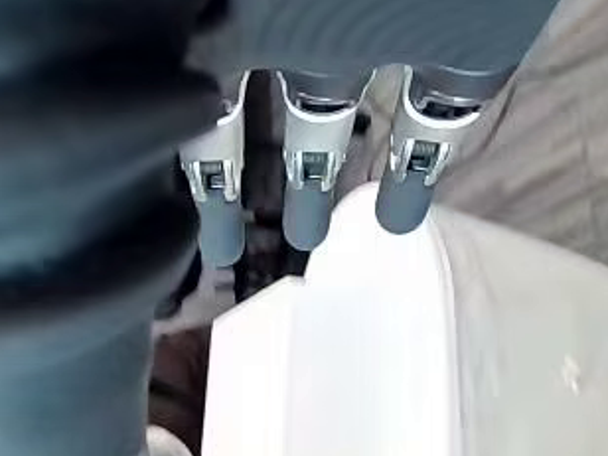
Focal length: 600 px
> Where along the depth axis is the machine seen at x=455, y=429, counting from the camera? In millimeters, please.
Approximately 524 mm
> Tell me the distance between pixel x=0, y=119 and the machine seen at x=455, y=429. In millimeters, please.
Approximately 541 mm
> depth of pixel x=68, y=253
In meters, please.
Approximately 0.054 m
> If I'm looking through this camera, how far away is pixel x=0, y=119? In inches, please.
Approximately 1.7 in
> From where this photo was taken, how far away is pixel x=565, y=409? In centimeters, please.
Approximately 59.5 cm
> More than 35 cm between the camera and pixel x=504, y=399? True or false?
True
